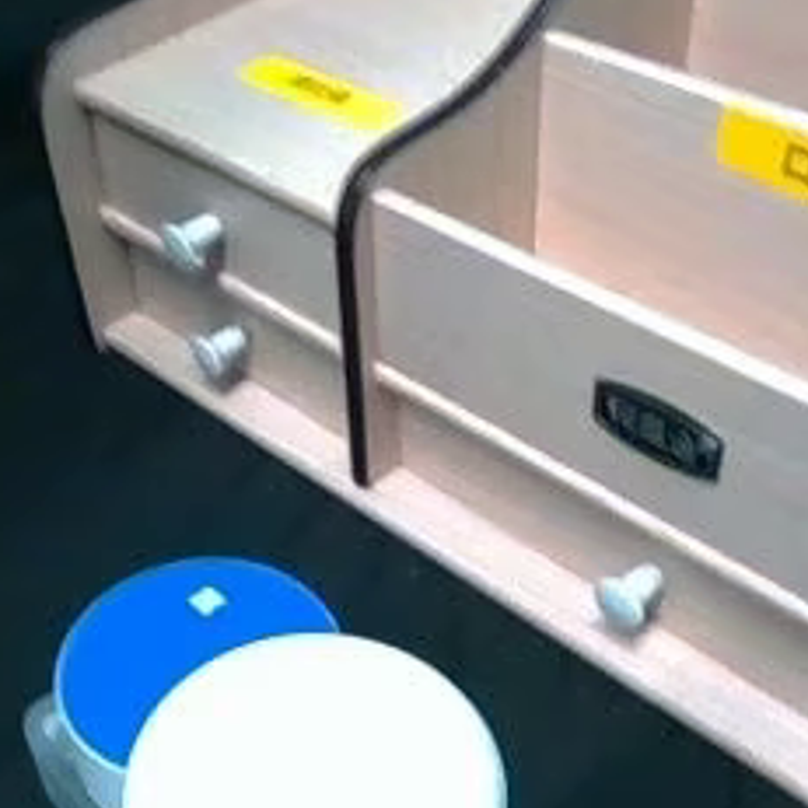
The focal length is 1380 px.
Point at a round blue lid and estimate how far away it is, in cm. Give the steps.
Position in the image: (180, 617)
Endpoints: (61, 712), (282, 572)
Apparent size = sqrt((282 - 61)^2 + (712 - 572)^2) = 262 px
Physical size: about 5.0 cm
Depth = focal length * physical size / apparent size = 1380 * 5.0 / 262 = 26.3 cm
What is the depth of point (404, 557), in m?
0.35
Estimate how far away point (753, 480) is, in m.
0.26
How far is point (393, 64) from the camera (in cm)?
35.6
